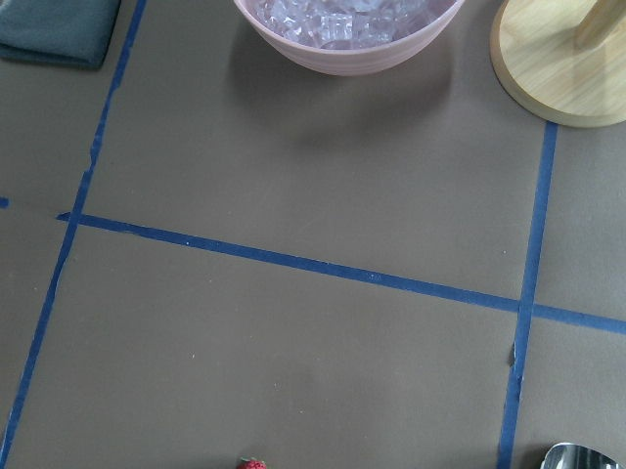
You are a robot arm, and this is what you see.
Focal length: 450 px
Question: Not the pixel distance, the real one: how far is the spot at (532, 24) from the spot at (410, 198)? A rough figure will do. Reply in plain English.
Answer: Estimated: 183 mm.

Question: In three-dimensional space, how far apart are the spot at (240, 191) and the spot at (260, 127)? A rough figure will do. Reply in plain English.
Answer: ~62 mm

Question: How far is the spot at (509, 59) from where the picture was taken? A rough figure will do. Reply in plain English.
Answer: It's about 383 mm away.

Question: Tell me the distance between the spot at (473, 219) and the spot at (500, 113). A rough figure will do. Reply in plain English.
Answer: Roughly 96 mm.

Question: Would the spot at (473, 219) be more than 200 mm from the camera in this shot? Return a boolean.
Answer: True

